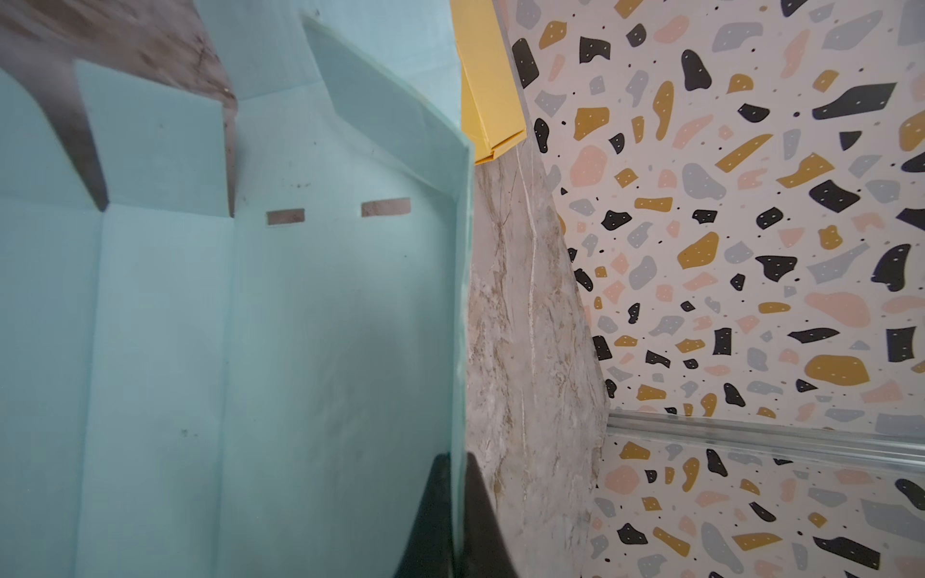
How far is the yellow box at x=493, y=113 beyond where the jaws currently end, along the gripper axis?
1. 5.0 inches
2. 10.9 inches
2. 10.9 inches
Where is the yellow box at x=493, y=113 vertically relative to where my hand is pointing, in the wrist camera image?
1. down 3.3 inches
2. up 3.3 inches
2. up 3.3 inches
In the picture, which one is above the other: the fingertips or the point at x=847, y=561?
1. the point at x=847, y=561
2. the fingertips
2. the fingertips
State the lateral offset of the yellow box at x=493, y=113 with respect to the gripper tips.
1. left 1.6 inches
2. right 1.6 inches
2. right 1.6 inches
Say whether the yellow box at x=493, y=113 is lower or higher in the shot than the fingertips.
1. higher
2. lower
1. higher
